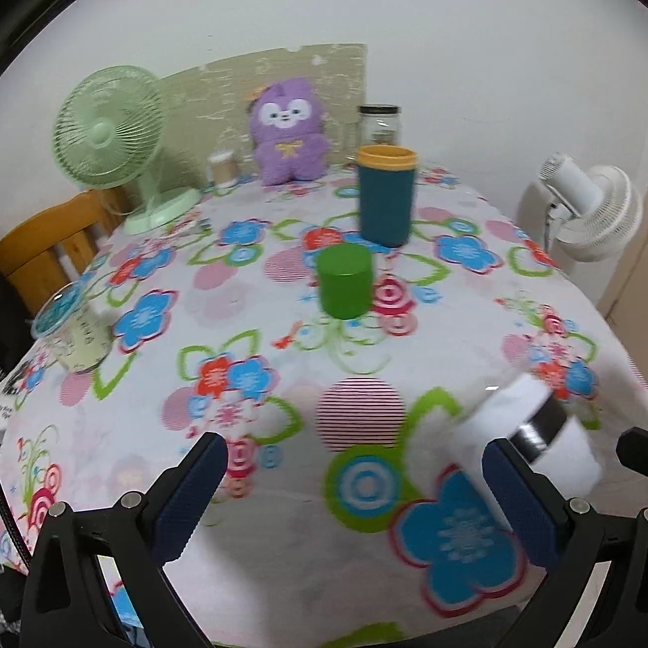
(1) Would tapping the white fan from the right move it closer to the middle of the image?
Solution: Yes
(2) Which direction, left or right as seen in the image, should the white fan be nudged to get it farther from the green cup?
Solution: Right
